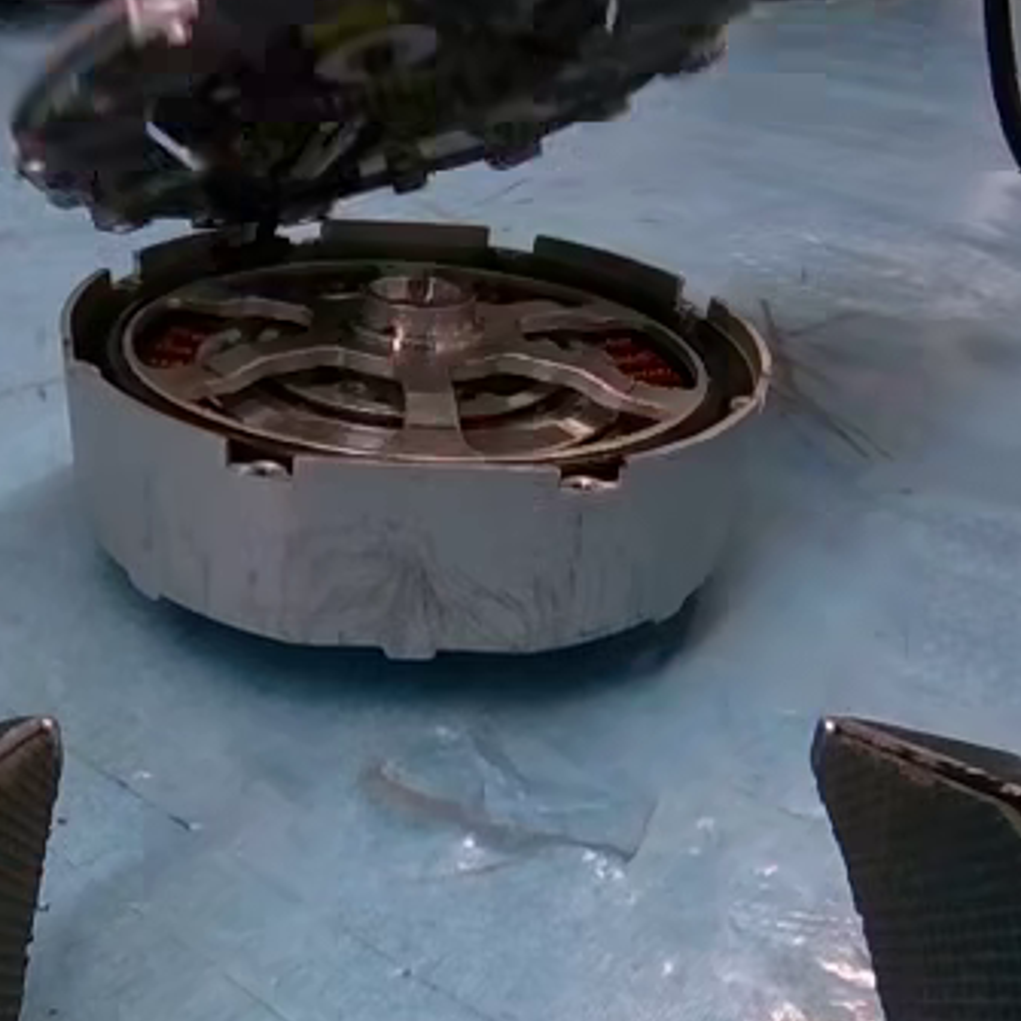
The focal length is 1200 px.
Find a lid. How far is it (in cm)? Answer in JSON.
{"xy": [315, 65], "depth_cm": 13.8}
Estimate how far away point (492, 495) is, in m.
0.129
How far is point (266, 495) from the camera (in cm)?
13.0
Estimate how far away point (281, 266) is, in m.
0.186
